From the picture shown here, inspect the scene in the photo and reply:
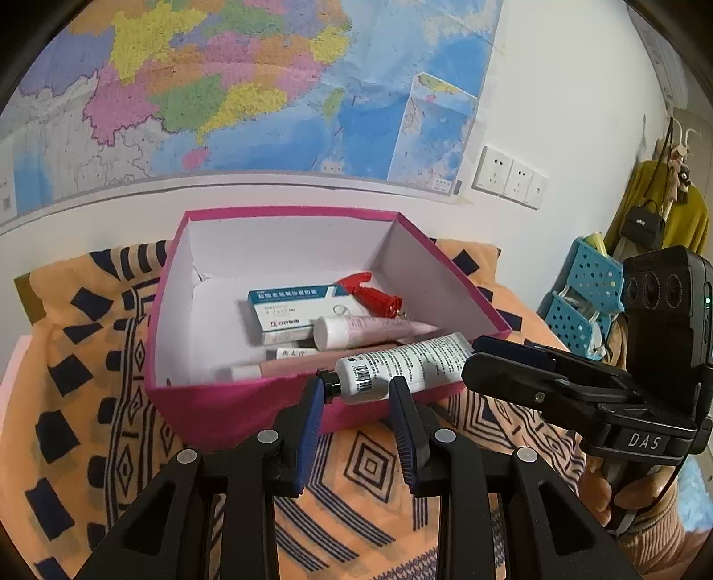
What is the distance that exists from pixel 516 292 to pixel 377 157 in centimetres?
60.5

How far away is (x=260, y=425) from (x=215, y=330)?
0.15m

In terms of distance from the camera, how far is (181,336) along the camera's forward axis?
22.8 cm

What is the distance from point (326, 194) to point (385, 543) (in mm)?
410

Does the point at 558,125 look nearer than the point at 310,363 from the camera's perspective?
No

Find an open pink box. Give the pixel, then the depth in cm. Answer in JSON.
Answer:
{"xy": [241, 408], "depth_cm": 15.1}

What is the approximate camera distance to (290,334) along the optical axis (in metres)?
0.26

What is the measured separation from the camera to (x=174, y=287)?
21.4cm

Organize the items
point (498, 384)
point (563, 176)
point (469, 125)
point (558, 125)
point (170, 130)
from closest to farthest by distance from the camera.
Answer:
point (498, 384), point (170, 130), point (469, 125), point (558, 125), point (563, 176)

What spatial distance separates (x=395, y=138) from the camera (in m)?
0.34

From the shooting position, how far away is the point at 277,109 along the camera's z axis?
0.26 m

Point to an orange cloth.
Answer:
[112, 379]

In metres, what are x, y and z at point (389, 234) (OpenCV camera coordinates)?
(0.048, -0.118, 0.398)

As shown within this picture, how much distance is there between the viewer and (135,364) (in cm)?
22.4

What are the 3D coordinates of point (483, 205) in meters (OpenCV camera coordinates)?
(0.249, -0.214, 0.472)

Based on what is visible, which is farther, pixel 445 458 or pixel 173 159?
pixel 173 159

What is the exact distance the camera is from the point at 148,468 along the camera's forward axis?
152 mm

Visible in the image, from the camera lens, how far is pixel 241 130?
0.854ft

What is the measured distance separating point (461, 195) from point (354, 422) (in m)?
0.42
